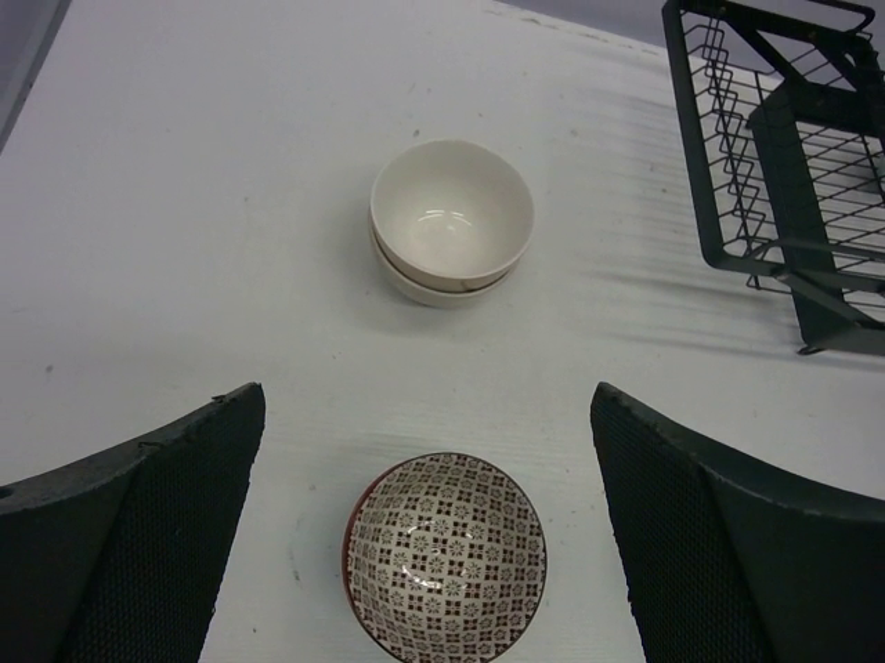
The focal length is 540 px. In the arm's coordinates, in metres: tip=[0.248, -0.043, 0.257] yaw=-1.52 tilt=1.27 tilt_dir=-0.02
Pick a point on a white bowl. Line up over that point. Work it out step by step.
White bowl: pixel (450, 210)
Where the gripper would land: (363, 503)
Error right in the picture: about 0.059 m
Error up in the picture: about 0.236 m
Picture right, in the arm's axes = (cos(yaw), sin(yaw)) = (cos(-1.52), sin(-1.52)) = (0.051, -0.999)
Picture up, in the arm's axes = (-sin(yaw), cos(yaw)) = (0.999, 0.051)
Move = error right * picture right + error up * picture up = 0.059 * (0.051, -0.999) + 0.236 * (0.999, 0.051) = (0.239, -0.047) m
New position = tip + move = (0.248, -0.043) + (0.239, -0.047) = (0.487, -0.090) m
Length of the move = sqrt(0.239^2 + (-0.047)^2) = 0.244 m
Lined up before moving (within 0.02 m)? 0.244 >= 0.02, so no
